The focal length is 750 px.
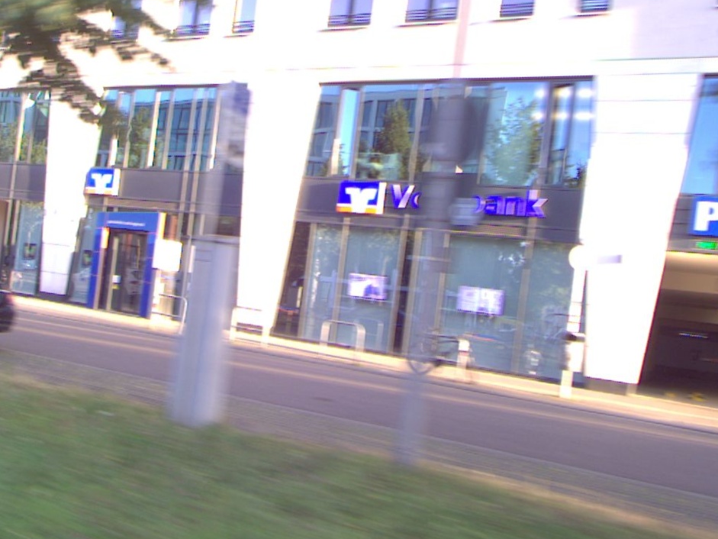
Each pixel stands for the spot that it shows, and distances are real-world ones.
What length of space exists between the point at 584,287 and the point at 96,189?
49.1 feet

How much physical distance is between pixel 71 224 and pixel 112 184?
2.03 m

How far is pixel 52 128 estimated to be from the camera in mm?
24573

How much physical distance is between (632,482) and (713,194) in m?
10.7

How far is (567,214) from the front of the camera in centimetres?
1800

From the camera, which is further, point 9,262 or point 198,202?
point 9,262

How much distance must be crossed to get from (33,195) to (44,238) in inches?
64.3

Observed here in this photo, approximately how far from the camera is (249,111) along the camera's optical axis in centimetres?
704

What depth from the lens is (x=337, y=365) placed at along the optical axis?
51.5 ft

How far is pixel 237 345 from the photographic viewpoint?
56.5 ft

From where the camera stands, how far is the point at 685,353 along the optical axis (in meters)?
47.6

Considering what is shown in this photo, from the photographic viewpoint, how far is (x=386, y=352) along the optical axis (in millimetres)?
19486

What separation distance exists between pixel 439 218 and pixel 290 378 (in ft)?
24.5

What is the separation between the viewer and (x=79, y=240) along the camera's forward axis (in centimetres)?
2415

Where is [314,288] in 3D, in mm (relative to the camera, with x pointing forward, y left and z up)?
(20770, 1278, -535)

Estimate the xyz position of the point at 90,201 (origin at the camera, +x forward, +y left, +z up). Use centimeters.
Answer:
(2389, 876, 211)

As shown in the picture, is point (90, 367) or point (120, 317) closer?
point (90, 367)

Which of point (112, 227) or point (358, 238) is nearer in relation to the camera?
point (358, 238)

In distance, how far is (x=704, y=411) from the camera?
1621cm

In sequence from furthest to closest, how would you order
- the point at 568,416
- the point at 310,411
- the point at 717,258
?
1. the point at 717,258
2. the point at 568,416
3. the point at 310,411

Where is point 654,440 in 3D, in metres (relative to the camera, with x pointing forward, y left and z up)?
(11.12, -4.20, -2.38)

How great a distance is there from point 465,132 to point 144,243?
20883mm

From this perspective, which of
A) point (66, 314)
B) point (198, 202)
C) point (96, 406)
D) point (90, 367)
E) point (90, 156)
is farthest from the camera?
point (90, 156)
